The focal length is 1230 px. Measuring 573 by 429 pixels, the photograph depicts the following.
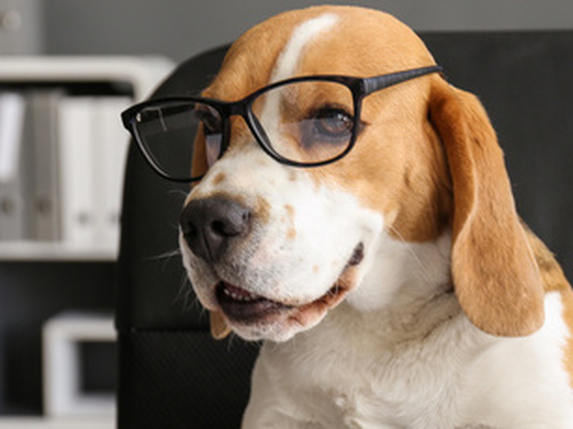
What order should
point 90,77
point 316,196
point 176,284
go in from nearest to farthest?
1. point 316,196
2. point 176,284
3. point 90,77

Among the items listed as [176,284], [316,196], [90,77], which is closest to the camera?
[316,196]

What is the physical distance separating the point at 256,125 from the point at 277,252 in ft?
0.31

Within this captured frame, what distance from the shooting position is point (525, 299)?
0.91 m

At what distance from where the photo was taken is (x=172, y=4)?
12.8 ft

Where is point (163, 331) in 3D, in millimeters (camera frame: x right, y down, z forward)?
(-124, 118, 1237)

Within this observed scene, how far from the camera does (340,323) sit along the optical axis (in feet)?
3.20

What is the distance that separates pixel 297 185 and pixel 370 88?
9cm

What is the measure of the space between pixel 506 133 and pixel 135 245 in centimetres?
39

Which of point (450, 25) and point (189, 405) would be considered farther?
point (450, 25)

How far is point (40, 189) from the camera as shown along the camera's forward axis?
3.52 meters

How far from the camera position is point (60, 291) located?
389cm

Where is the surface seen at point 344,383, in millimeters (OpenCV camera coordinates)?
(45, 131, 944)

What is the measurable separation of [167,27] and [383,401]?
310cm

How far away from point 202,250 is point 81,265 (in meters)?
3.12

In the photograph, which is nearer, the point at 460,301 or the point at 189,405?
the point at 460,301

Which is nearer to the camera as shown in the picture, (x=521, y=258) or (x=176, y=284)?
(x=521, y=258)

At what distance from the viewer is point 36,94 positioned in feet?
11.6

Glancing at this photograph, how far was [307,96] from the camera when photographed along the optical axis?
889 mm

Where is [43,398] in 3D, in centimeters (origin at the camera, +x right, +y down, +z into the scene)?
(-72, 55, 366)

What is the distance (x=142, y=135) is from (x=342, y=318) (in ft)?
0.70

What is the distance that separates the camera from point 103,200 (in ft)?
11.4

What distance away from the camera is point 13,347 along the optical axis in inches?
149
